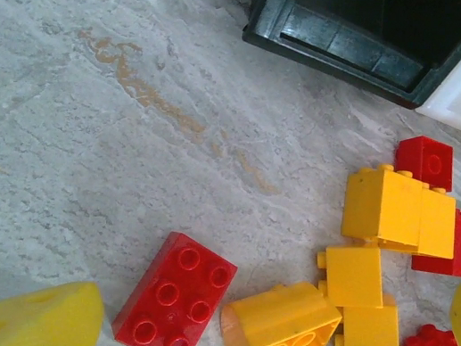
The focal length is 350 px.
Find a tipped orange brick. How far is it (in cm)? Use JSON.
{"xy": [280, 329], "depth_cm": 15.1}
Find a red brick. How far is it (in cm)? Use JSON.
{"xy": [176, 298], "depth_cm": 14.2}
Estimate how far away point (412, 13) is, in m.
0.227
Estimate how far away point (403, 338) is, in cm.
22.8
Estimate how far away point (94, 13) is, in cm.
16.2
